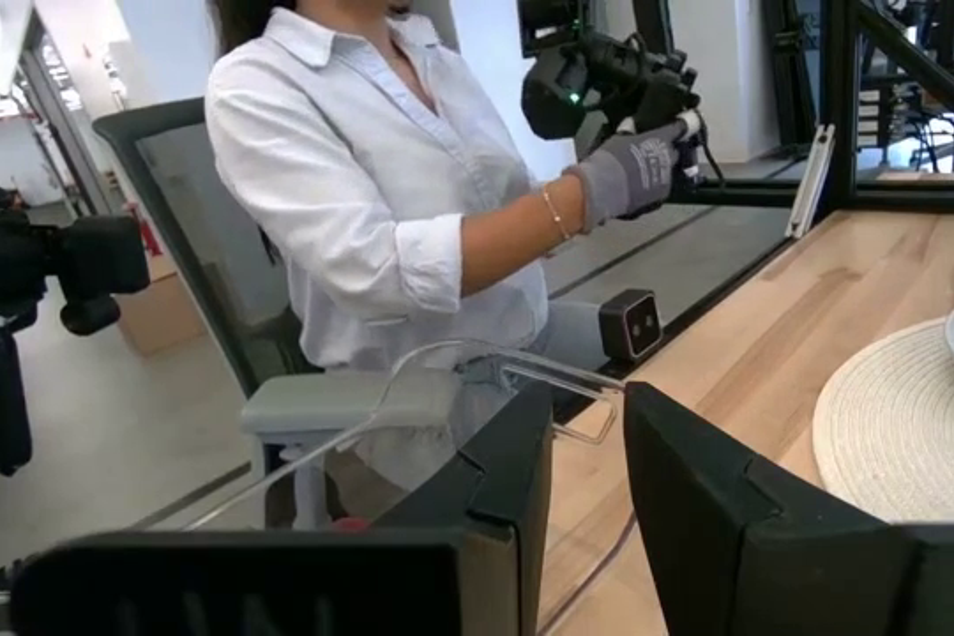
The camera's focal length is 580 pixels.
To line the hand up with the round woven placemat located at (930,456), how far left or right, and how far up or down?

20.8 centimetres right; 13.2 centimetres down

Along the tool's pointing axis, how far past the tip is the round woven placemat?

about 18.2 centimetres

